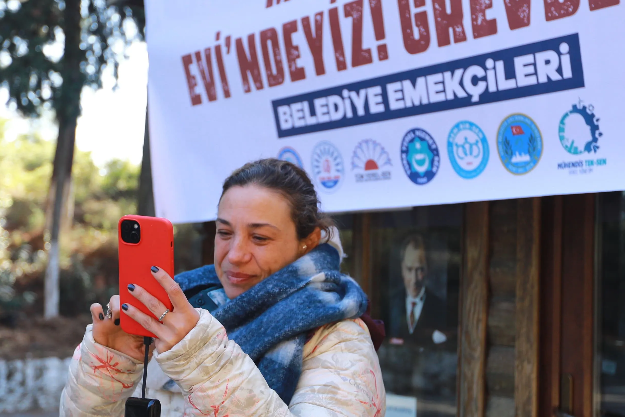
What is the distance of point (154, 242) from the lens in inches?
69.0

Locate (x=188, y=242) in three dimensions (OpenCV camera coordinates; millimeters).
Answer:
(-1390, 385, 10312)

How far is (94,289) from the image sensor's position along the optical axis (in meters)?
16.2

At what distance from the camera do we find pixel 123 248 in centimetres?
178

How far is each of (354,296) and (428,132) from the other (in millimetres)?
1638

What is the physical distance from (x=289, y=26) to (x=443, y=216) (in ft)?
3.66

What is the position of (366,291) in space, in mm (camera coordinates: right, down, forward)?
(266, 409, 4577)

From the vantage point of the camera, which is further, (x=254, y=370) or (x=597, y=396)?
(x=597, y=396)

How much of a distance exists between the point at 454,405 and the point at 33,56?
9.90m

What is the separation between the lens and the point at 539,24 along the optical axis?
319cm

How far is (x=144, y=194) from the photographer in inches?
439

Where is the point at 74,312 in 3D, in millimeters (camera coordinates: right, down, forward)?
(-4130, 1799, 15839)

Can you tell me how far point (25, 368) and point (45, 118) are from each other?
680 centimetres

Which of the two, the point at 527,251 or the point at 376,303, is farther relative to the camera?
the point at 376,303

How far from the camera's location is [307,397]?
187 centimetres

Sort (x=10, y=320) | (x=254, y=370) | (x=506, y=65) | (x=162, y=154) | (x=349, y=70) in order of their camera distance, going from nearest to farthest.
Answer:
(x=254, y=370) → (x=506, y=65) → (x=349, y=70) → (x=162, y=154) → (x=10, y=320)

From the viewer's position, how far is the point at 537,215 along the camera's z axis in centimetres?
373

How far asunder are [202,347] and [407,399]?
113 inches

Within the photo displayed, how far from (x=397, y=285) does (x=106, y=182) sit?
1746cm

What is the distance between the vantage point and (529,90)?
3234mm

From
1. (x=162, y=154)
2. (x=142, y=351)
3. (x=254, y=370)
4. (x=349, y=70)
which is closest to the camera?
(x=254, y=370)

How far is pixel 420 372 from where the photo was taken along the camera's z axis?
433cm

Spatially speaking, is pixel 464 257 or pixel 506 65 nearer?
pixel 506 65
